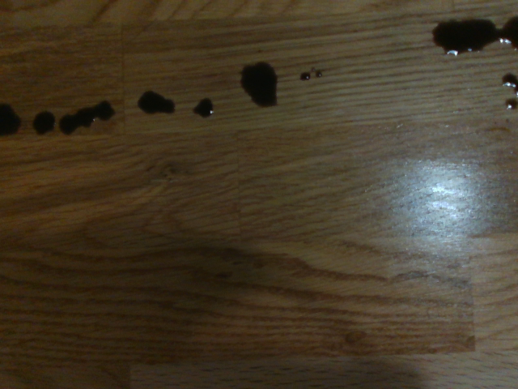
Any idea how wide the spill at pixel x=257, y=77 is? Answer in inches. 0.6 inches
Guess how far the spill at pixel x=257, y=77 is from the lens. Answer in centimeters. 22.6 centimeters
